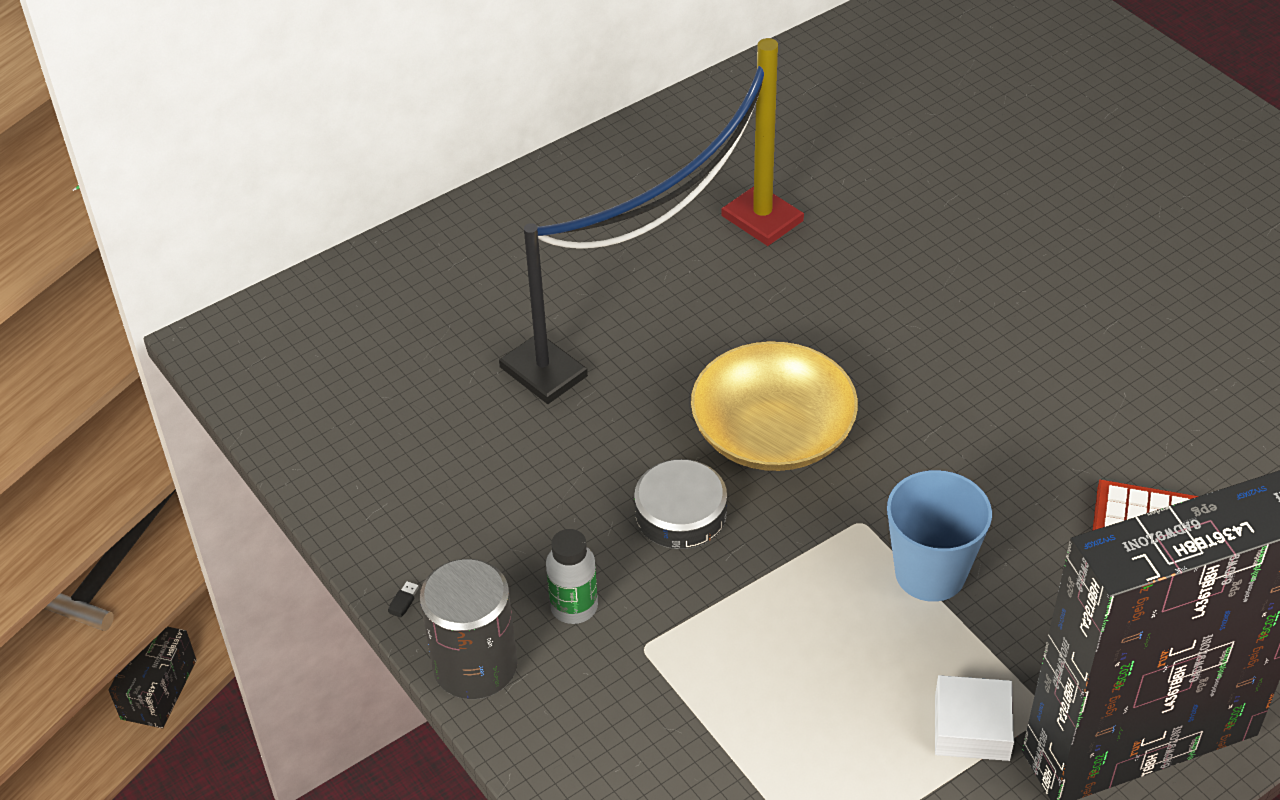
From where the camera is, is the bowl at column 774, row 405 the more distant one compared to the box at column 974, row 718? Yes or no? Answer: yes
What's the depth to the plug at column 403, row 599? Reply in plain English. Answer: By my estimate, the plug at column 403, row 599 is 5.6 feet from the camera.
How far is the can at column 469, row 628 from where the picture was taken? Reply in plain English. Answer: By my estimate, the can at column 469, row 628 is 5.2 feet from the camera.
